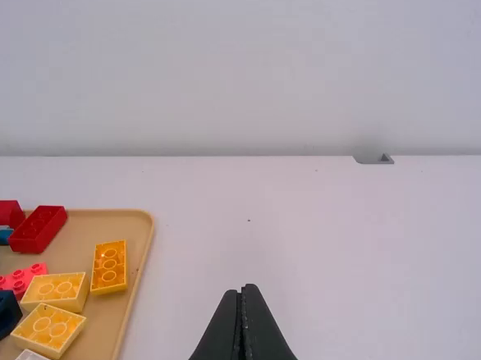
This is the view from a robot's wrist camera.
<question>Camera view: the red block located at (x=38, y=230) left or right of the gripper?</question>
<answer>I'm going with left.</answer>
<question>gripper pushed 400 mm where it points... still short of the red block located at (x=38, y=230)? Yes or no?</question>
<answer>No.</answer>
